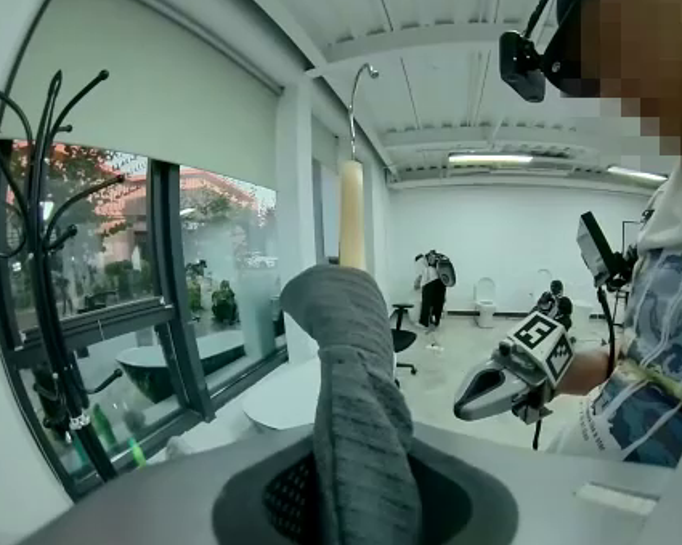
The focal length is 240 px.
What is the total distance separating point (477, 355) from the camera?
243.8cm

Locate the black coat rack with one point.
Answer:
(42, 270)

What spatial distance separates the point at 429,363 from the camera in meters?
2.401

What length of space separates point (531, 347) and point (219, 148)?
1530mm

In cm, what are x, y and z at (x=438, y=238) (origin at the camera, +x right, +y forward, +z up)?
(163.2, 388.2, 60.8)

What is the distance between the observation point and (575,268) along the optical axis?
9.658 ft

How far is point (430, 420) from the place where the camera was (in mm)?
1512

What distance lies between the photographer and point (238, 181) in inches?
57.95

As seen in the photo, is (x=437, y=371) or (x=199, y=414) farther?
(x=437, y=371)

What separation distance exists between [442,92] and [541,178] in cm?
236.0

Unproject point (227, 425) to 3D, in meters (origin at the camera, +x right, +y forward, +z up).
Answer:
(-0.614, 1.066, -0.781)

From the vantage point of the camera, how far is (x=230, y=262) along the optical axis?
4.868 ft

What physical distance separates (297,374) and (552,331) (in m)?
1.360

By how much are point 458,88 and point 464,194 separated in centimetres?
206.8

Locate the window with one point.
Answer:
[170,297]

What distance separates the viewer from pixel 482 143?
2517 mm

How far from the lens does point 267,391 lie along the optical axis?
1.113 m

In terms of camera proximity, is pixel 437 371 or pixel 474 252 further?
pixel 474 252

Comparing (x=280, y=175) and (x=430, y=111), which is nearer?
(x=280, y=175)
